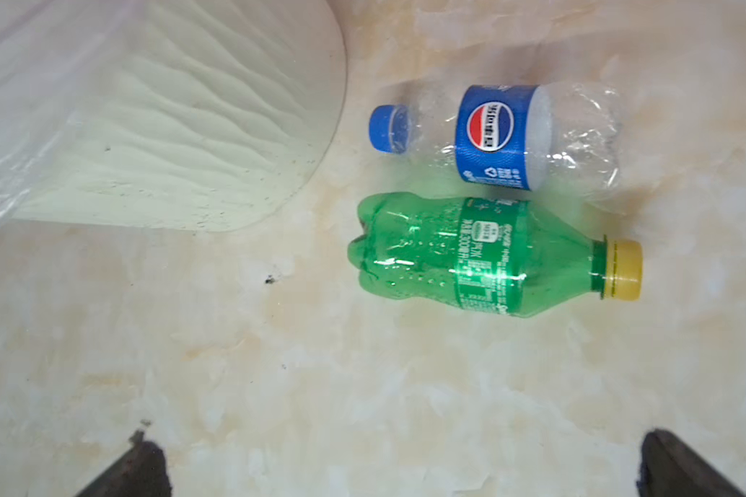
### If the green bottle at x=477, y=254 and the cap at x=626, y=252 exchange spots in this image, where does the cap at x=626, y=252 sit relative to the green bottle at x=477, y=254, left or right?
A. left
B. right
A. left

### Which sideways error, right or left from the camera's view, does the gripper have when the cap at x=626, y=252 is the reference?
A. right
B. left
B. left

### Which side of the green bottle at x=477, y=254 do I put my fingers on to slide it farther from the gripper, left or right, in the camera view?
A. right
B. left
B. left

